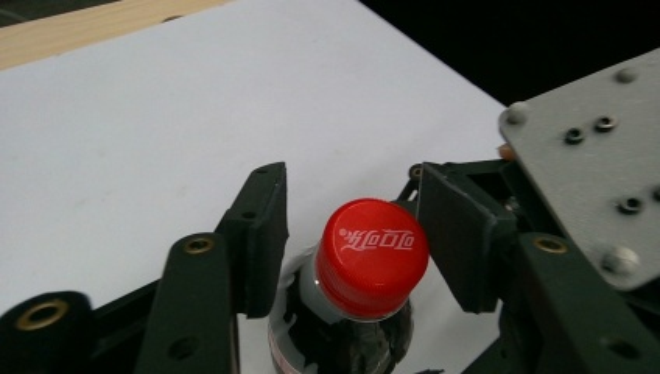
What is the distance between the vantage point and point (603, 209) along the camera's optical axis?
0.088m

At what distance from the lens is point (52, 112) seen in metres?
0.301

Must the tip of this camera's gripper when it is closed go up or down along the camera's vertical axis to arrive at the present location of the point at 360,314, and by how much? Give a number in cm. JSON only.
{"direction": "down", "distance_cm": 3.3}

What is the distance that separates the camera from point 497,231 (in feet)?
0.254

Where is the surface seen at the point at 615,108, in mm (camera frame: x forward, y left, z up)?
(95, -81, 22)

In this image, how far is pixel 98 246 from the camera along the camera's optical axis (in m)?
0.252

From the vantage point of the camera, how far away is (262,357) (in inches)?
9.36

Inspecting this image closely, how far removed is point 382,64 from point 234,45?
7.35 inches

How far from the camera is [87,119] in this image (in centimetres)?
30.5

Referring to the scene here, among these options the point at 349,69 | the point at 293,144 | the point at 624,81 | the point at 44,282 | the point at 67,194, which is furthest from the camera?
the point at 349,69

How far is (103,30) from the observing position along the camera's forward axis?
374 mm

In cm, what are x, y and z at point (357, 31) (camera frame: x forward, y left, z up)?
(47.0, -3.8, 21.6)

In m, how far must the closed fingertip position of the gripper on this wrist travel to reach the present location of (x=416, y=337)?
0.198

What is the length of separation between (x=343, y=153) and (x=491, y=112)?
8.64 inches

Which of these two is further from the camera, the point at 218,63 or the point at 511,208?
the point at 218,63

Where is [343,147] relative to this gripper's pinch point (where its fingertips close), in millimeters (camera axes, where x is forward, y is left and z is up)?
(240, -4, 49)

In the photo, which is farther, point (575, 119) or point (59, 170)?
point (59, 170)

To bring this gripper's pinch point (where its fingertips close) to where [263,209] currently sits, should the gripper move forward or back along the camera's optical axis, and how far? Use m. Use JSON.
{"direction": "back", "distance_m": 0.028}

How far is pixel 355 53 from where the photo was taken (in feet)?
1.450

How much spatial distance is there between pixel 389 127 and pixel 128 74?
0.924 feet

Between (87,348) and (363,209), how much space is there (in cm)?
7.9

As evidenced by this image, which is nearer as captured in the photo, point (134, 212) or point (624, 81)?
point (624, 81)

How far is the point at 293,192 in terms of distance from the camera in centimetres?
31.3

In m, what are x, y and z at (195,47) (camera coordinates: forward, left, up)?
(0.386, 0.155, 0.160)

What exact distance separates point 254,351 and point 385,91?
318 mm

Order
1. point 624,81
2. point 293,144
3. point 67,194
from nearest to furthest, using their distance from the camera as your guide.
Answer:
point 624,81 → point 67,194 → point 293,144
